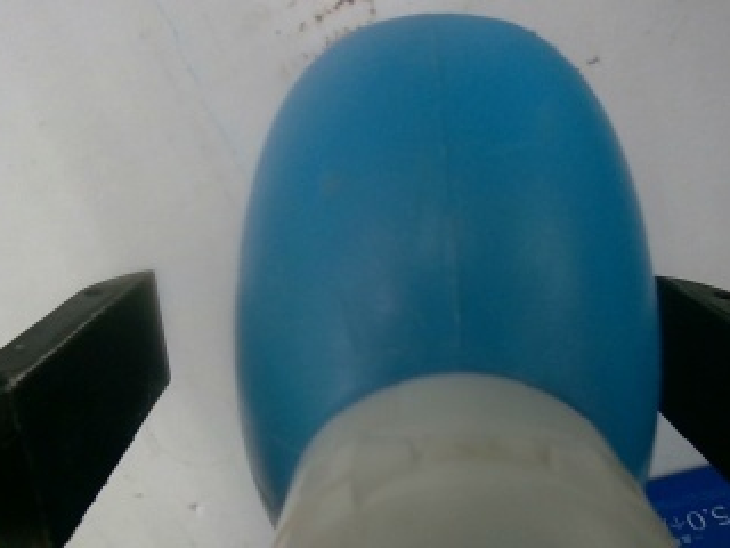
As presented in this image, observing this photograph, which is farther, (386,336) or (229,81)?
(229,81)

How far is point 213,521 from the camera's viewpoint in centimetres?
27.2

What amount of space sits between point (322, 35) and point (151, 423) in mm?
205

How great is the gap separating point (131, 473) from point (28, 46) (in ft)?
0.701

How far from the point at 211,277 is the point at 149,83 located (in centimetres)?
8.6

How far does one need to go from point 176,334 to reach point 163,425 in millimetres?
54

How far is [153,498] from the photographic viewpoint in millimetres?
269

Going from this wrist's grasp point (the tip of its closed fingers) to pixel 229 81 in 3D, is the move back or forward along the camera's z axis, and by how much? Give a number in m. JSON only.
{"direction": "forward", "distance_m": 0.087}

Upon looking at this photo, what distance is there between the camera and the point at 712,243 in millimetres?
211

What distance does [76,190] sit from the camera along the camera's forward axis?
217mm

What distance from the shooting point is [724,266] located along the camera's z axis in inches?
8.41

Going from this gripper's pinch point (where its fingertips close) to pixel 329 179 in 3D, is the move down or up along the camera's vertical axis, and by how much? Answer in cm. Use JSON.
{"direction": "up", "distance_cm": 1.8}

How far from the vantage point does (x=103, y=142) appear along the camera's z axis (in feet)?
0.690

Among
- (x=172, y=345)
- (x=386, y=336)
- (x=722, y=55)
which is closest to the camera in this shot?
(x=386, y=336)

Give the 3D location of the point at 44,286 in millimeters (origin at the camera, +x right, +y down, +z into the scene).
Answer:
(-155, 6, 233)

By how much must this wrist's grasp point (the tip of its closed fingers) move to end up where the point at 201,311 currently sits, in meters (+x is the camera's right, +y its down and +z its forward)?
(-0.083, 0.010, 0.119)

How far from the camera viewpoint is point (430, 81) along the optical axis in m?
0.053

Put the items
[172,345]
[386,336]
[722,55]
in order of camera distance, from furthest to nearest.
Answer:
[172,345]
[722,55]
[386,336]

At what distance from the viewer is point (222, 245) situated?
0.728 ft

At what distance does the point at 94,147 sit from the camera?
8.31 inches

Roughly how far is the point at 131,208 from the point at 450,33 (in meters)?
0.198

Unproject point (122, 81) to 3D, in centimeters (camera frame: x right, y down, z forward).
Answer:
(-10.1, -8.0, 20.2)

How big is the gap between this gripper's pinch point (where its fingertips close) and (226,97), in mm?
135

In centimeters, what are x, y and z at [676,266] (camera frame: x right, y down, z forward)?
(13.3, -0.3, 21.5)

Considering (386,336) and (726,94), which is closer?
(386,336)

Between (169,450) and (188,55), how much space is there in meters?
0.195

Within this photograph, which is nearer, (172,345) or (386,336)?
(386,336)
